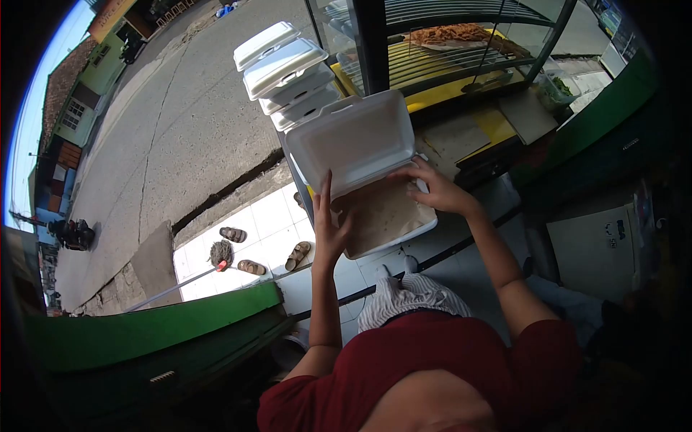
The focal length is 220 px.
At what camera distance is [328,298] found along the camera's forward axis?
1.256ft

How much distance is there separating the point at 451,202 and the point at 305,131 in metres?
0.25

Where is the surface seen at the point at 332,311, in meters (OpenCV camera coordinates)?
(-0.023, 0.185, 0.389)

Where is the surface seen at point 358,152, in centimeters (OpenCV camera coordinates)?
(2.2, -10.0, 35.8)

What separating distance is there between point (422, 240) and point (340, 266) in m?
0.56

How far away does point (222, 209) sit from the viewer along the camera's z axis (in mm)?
1747

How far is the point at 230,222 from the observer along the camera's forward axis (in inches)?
65.96

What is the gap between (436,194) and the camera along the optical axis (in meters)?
0.34

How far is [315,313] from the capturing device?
1.264 feet

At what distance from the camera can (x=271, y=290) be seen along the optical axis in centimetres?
136.6

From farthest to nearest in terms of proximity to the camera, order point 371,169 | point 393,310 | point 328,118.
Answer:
point 393,310, point 371,169, point 328,118

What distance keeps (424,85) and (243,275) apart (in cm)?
168.3

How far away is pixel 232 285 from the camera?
1.58 metres

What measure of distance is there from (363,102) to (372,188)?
15.8 cm

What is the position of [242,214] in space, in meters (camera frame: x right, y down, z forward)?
(-0.837, 0.016, 1.676)

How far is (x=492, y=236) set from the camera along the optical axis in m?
0.33

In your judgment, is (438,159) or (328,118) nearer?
(328,118)

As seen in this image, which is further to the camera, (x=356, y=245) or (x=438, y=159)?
(x=438, y=159)

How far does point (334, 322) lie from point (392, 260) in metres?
1.01

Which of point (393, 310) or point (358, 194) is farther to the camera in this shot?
point (393, 310)

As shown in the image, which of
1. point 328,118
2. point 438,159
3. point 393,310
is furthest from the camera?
point 438,159

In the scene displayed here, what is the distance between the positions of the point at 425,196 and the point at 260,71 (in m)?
0.44

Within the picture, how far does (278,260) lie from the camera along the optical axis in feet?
5.05
